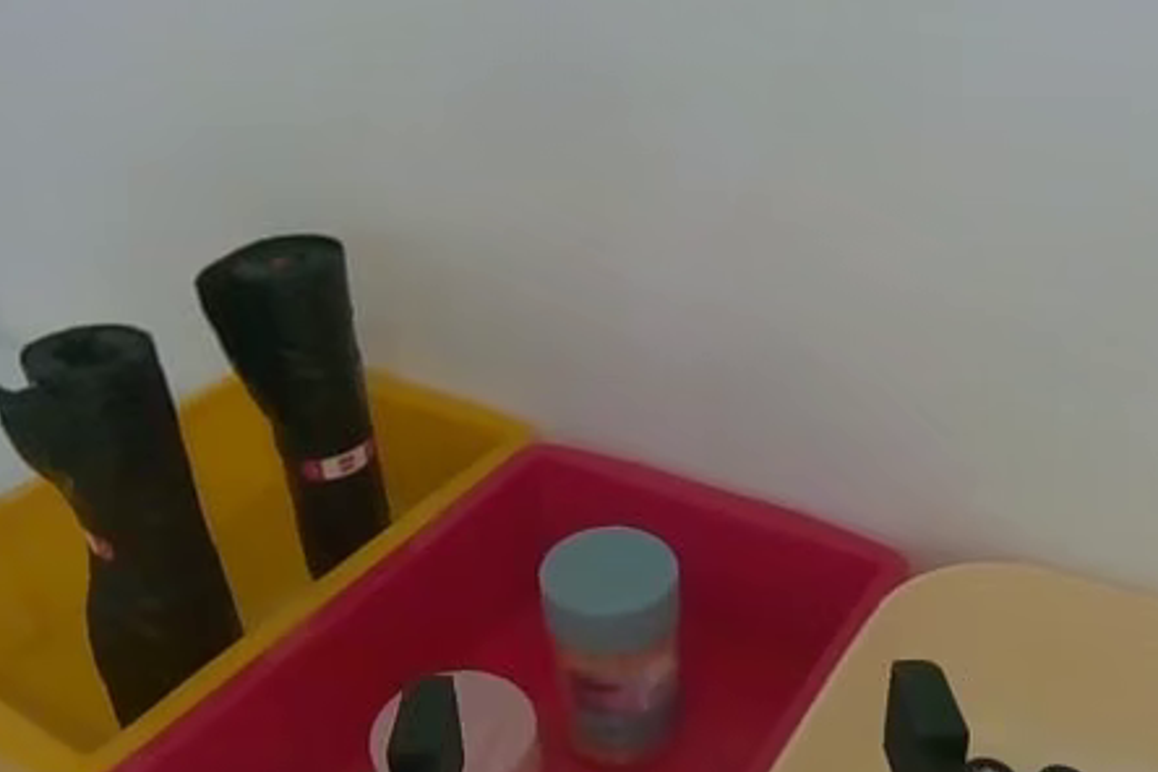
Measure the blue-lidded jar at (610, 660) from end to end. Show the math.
Physical span ≈ 8.8 cm
Endpoints: (610, 528), (610, 762)
Span in the image = 762 − 528 = 234 px
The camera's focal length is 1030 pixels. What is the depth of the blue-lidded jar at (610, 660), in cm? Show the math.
Distance from the camera = focal length × physical span ÷ span in the image = 1030 × 8.8 ÷ 234 = 38.7 cm
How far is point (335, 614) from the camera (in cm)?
36.9
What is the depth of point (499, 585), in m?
0.448
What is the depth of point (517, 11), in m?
0.373
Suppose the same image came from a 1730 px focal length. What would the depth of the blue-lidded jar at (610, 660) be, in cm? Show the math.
Distance from the camera = focal length × physical span ÷ span in the image = 1730 × 8.8 ÷ 234 = 65.1 cm
